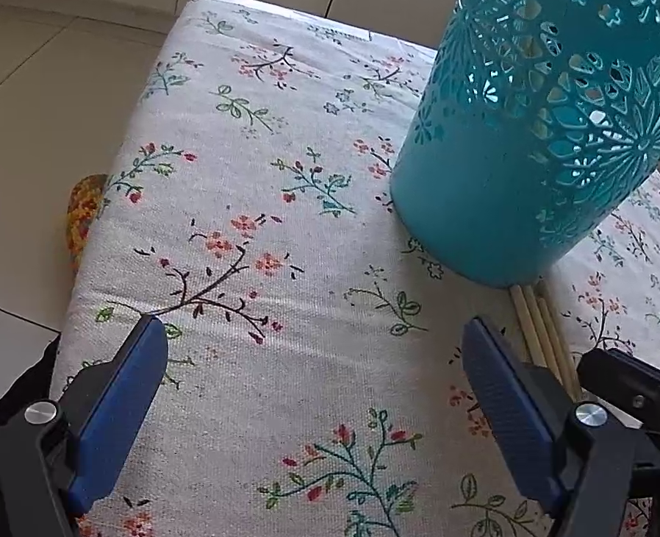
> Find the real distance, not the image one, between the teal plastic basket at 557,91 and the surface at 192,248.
~0.143 metres
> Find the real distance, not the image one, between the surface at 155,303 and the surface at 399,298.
~0.097 metres
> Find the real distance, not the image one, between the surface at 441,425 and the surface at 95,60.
~1.062 metres
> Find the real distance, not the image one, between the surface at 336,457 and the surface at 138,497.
~0.062 metres
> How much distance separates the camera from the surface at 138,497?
~0.107 metres
